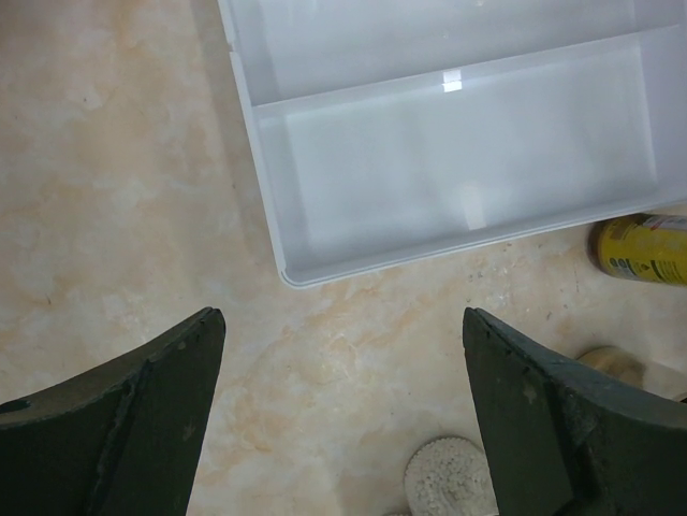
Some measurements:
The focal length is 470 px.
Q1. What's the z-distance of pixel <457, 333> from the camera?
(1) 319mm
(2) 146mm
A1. 1

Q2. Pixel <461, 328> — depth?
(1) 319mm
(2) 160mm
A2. 1

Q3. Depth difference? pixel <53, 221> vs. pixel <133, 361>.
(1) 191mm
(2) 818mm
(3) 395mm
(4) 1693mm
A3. 1

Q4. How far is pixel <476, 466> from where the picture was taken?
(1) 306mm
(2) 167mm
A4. 1

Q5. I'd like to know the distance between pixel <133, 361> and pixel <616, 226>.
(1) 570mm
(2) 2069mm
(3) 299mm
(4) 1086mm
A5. 3

